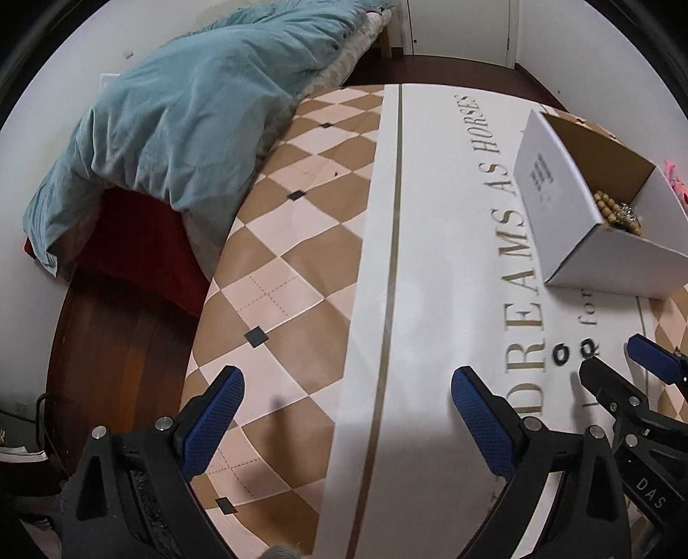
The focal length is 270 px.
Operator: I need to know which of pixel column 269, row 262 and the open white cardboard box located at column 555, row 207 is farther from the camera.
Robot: pixel column 269, row 262
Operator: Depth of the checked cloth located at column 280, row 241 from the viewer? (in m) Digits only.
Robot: 0.193
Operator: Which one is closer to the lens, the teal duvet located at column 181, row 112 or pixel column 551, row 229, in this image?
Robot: pixel column 551, row 229
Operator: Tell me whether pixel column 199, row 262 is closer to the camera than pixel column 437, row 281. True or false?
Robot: False.
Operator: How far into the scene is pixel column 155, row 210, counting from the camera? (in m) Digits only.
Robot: 0.236
